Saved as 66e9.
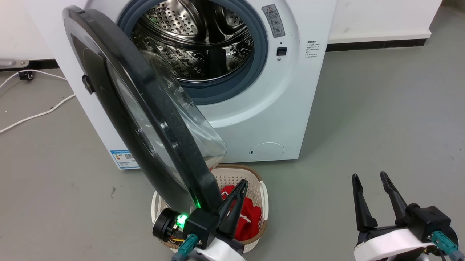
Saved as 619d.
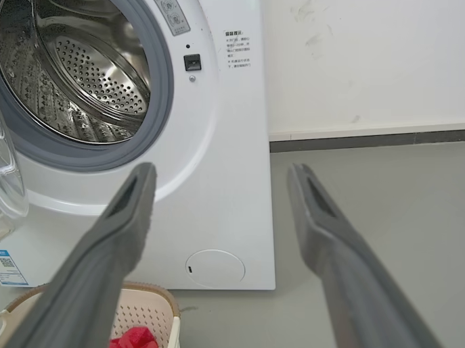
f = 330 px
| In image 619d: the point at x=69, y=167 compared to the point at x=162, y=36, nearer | The point at x=162, y=36. |
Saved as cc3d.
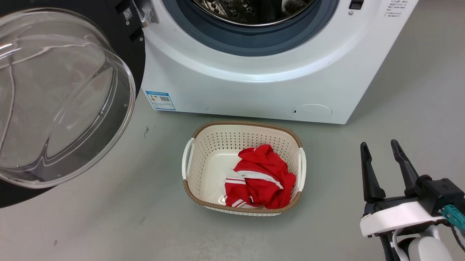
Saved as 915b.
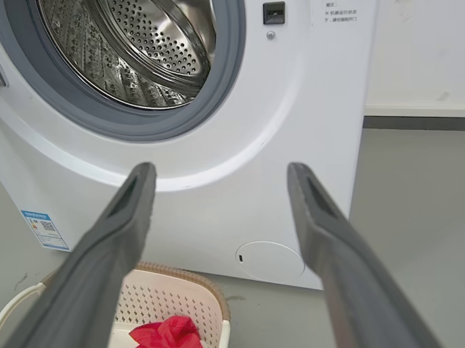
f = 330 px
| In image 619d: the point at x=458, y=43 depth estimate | 38 inches. |
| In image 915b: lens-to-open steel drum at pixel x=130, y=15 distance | 29 inches. |
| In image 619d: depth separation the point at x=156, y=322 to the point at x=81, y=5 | 7 inches. |
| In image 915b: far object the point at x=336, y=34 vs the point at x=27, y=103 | The point at x=27, y=103. |
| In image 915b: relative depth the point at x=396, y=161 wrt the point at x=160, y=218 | 13 inches. |
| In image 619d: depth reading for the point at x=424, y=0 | 36 inches. |
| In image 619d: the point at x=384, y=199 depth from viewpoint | 36 inches. |
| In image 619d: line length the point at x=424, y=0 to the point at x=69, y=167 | 39 inches. |
